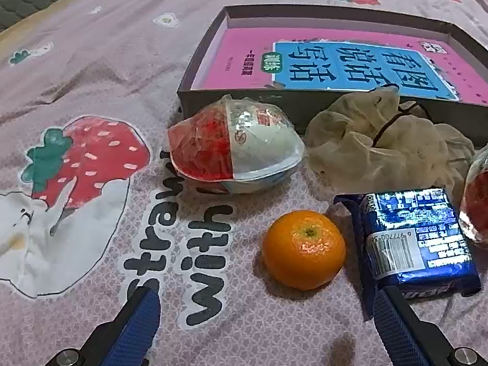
- Which side of the barcode near (411,245), left or right in the camera view, faces away from the larger orange mandarin near (304,249)?
- right
- If I want to set a napkin beside the larger orange mandarin near (304,249) on the side away from the barcode near (411,245), which side of the larger orange mandarin near (304,249) is that in the image, left or right?
- left
